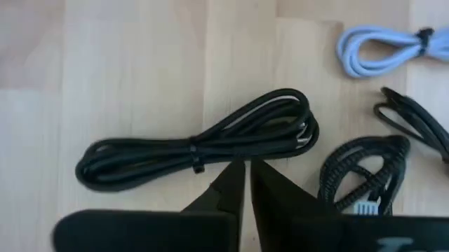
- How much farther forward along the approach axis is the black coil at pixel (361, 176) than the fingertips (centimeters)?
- Close to 4.1cm.
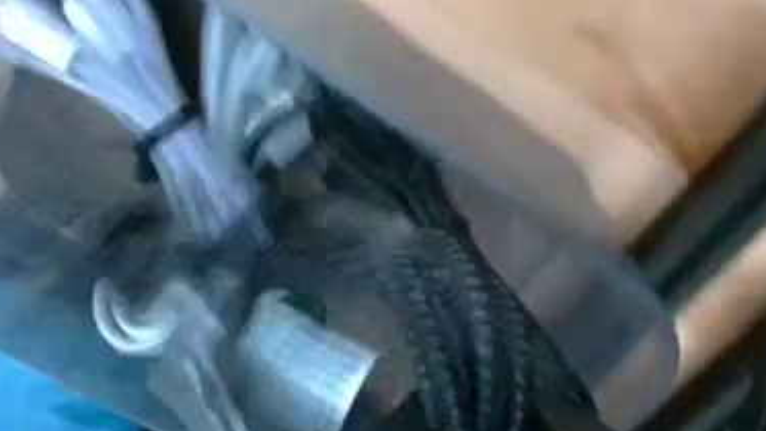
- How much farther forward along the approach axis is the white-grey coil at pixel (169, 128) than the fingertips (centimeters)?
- Close to 7.7cm.
